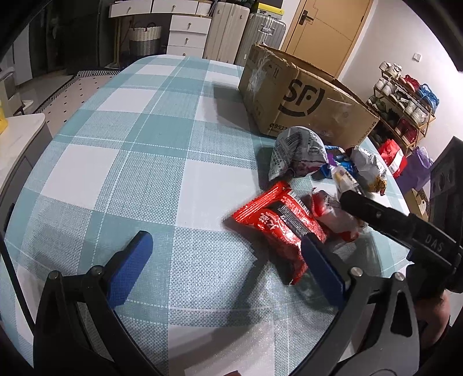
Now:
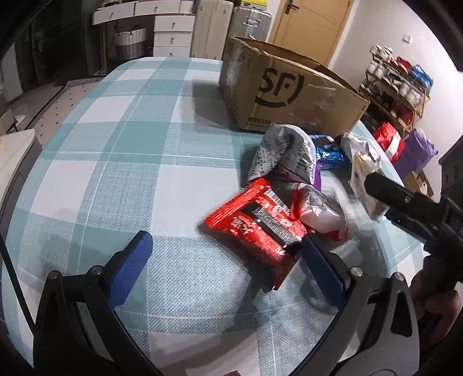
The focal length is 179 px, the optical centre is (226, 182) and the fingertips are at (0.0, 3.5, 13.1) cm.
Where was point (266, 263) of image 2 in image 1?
[287, 258]
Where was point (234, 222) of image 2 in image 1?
[262, 218]
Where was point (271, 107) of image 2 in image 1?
[292, 116]
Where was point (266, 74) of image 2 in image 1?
[291, 85]
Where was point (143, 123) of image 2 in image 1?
[166, 118]
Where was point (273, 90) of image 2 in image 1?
[295, 100]
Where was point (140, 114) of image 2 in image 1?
[163, 109]
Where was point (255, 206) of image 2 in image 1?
[280, 204]
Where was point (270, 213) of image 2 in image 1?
[293, 212]
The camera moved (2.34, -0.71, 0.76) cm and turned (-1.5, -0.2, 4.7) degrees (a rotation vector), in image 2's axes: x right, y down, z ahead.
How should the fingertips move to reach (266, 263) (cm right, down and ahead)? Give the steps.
Match in image 1: (287, 258)
Lens distortion: too large to triangulate
Depth ≈ 12.1 cm
Right of the camera ≈ 3.0 cm
Down from the camera ≈ 6.0 cm
Offset = (right, down, depth) − fingertips = (3.0, 6.0, 12.1) − (0.0, 3.5, 13.1) = (3.0, 2.5, -1.0) cm
Between the fingers? no
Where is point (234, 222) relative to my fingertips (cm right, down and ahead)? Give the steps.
Match in image 1: (262, 218)
Lens distortion: small
Without the rotation = (262, 218) rotated by (1.5, 0.2, -4.7) degrees = (265, 210)
Parallax in x = 265 − 234 = 31 px
Pixels from centre = 265 − 226 = 39 px
Depth = (focal length × move right − pixels from centre × move ahead) / parallax = (179 × 2.34 − 39 × 0.76) / 31 = (418.86 − 29.64) / 31 = 389.22 / 31 = 12.6 cm
Right of the camera = (x − centre x) × depth / focal length = (234 − 226) × 12.6 / 179 = 0.6 cm
Down from the camera = (y − centre y) × depth / focal length = (222 − 182) × 12.6 / 179 = 2.8 cm
Offset = (right, down, depth) − fingertips = (0.6, 2.8, 12.6) − (0.0, 3.5, 13.1) = (0.6, -0.7, -0.5) cm
Between the fingers? yes
